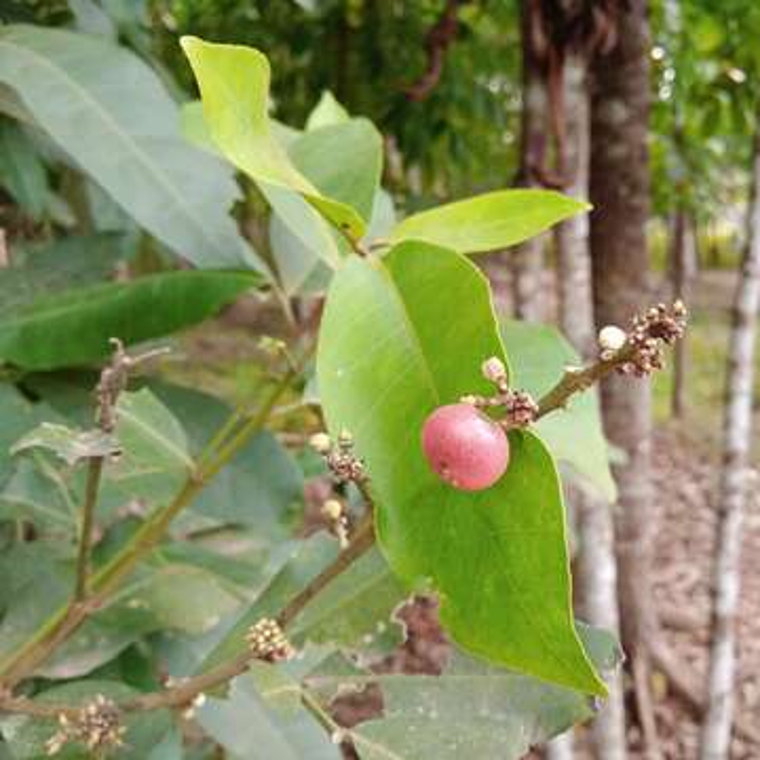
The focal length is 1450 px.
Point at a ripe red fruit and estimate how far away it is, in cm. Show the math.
Pixel: (465, 446)
Edges: (431, 414), (499, 478)
Span in the image = sqrt((499 - 431)**2 + (478 - 414)**2) = 93 px
Physical span ~ 1.9 cm
Depth = focal length * physical span / span in the image = 1450 * 1.9 / 93 = 29.6 cm
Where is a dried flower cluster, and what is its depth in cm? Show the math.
Pixel: (117, 381)
Edges: (100, 427), (129, 355)
Span in the image = sqrt((129 - 100)**2 + (427 - 355)**2) = 78 px
Physical span ~ 1.7 cm
Depth = focal length * physical span / span in the image = 1450 * 1.7 / 78 = 31.6 cm
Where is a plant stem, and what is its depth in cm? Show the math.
Pixel: (281, 619)
Edges: (123, 710), (372, 539)
Span in the image = sqrt((372 - 123)**2 + (710 - 539)**2) = 302 px
Physical span ~ 7.8 cm
Depth = focal length * physical span / span in the image = 1450 * 7.8 / 302 = 37.5 cm
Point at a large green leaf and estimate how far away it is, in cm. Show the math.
Pixel: (423, 518)
Edges: (364, 260), (545, 678)
Span in the image = sqrt((545 - 364)**2 + (678 - 260)**2) = 456 px
Physical span ~ 10.4 cm
Depth = focal length * physical span / span in the image = 1450 * 10.4 / 456 = 33.1 cm
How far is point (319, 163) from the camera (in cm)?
44.0
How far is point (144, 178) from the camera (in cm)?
46.0
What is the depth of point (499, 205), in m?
0.375
